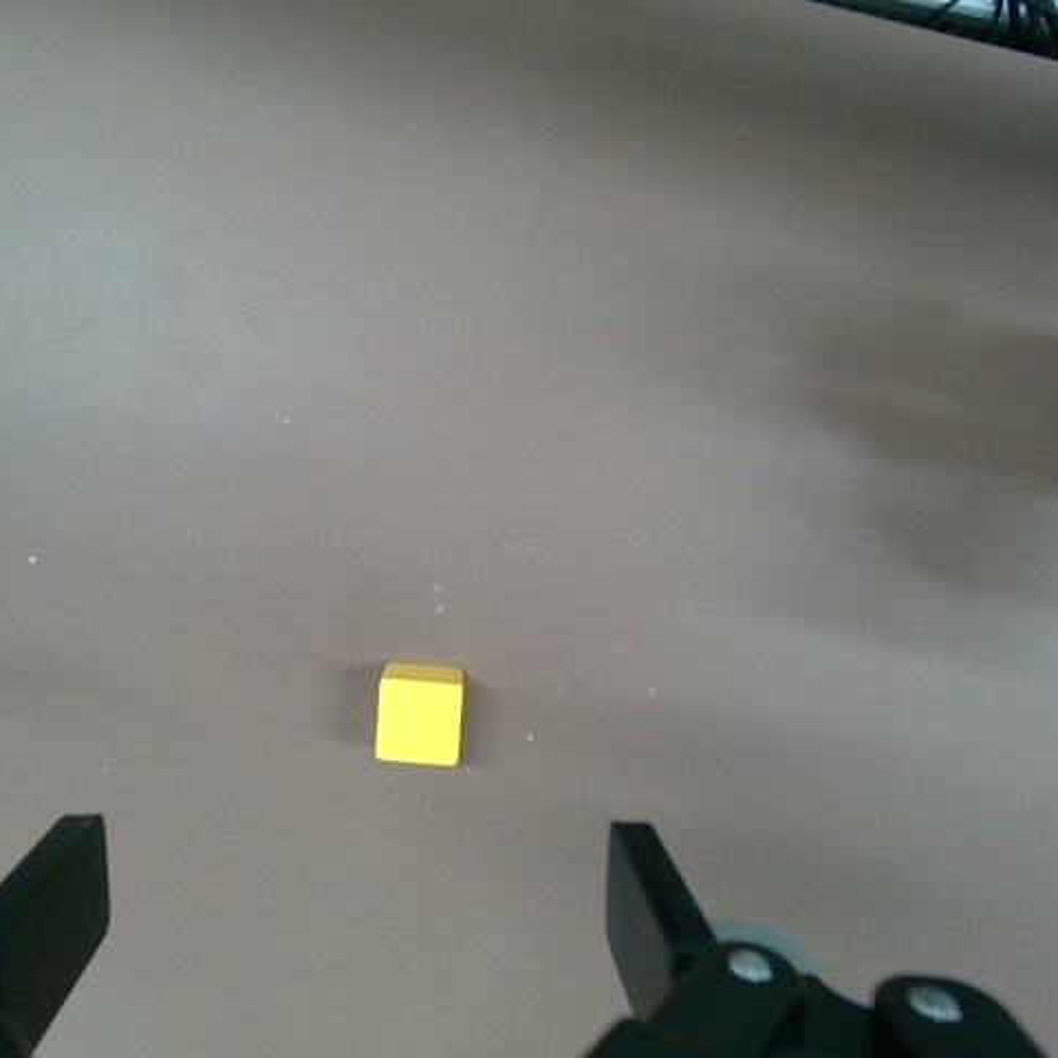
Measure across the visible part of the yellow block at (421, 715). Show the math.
Physical size ≈ 5.1 cm
Opposite edges: (378, 712), (463, 718)
Size in the image = √((463 - 378)² + (718 - 712)²) = 85 px
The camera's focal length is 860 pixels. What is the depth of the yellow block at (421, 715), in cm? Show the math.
Distance from the camera = focal length × physical size / size in the image = 860 × 5.1 / 85 = 51.6 cm
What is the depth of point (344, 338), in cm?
54.5
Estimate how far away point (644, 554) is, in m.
0.547
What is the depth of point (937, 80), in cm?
52.3
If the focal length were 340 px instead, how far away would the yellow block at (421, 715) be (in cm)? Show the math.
Distance from the camera = focal length × physical size / size in the image = 340 × 5.1 / 85 = 20.4 cm
